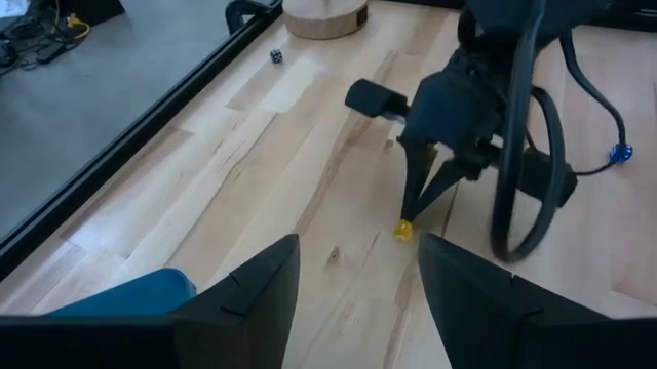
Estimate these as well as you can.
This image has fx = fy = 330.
1. Say which is more distant from the camera: pixel column 3, row 214 or pixel column 244, row 78.
Pixel column 3, row 214 lies farther out.
2. Pixel column 490, row 123 — depth?
That's 20.0cm.
3. Is pixel column 294, row 50 less than 30cm away from where the picture was taken? True or false?
False
4. Could you tell me how far apart pixel column 478, row 100 and pixel column 244, row 78 really are?
Estimated: 35.8cm.
5. What is the true 3D distance from pixel column 490, row 123 to pixel column 223, row 222?
I'd say 25.0cm.
6. What depth does the camera see pixel column 151, row 150 at?
Approximately 39.7cm.
